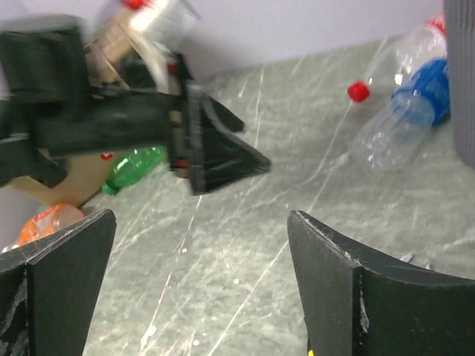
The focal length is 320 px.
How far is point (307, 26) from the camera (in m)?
0.620
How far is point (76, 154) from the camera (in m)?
0.292
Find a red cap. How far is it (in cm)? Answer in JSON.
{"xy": [357, 90], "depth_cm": 48.8}
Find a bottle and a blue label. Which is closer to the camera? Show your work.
Bottle: at (390, 137), depth ≈ 45.7 cm
Blue label: at (427, 84), depth ≈ 41.0 cm
Comparison: 41.0 < 45.7
Closer to the camera: blue label
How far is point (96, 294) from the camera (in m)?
0.128
